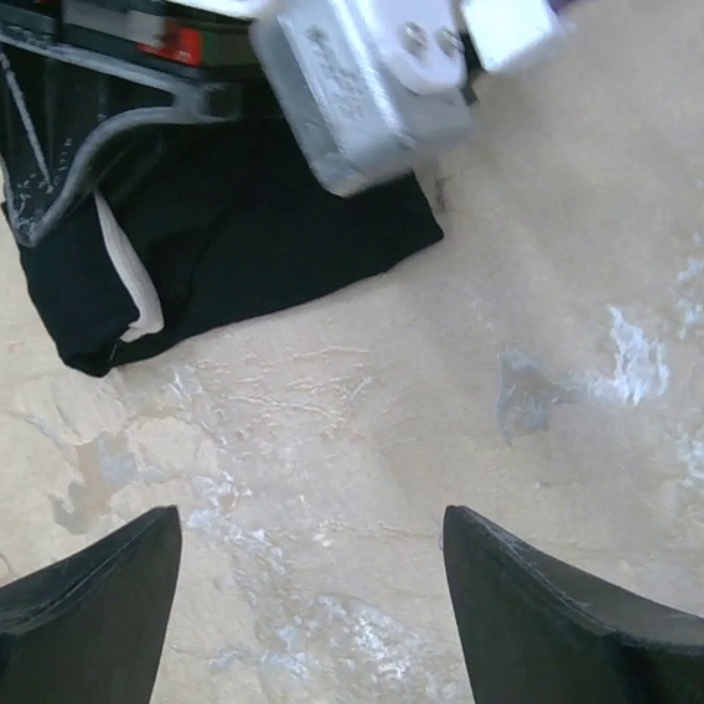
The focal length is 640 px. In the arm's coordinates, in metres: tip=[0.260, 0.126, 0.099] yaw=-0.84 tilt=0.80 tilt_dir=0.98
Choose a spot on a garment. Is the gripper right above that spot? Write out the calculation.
Garment: pixel (253, 242)
Going straight down, the gripper lands at: (371, 464)
Error right in the picture: about -0.044 m
Error up in the picture: about 0.085 m
Picture right, in the arm's axes = (cos(yaw), sin(yaw)) = (cos(-0.84), sin(-0.84)) = (0.667, -0.745)
Picture up, in the arm's axes = (-sin(yaw), cos(yaw)) = (0.745, 0.667)
Move = error right * picture right + error up * picture up = -0.044 * (0.667, -0.745) + 0.085 * (0.745, 0.667) = (0.034, 0.089) m
Goal = tip + move = (0.260, 0.126) + (0.034, 0.089) = (0.294, 0.215) m
Distance to move = sqrt(0.034^2 + 0.089^2) = 0.095 m
Lined up (within 0.02 m)? 0.095 >= 0.02, so no
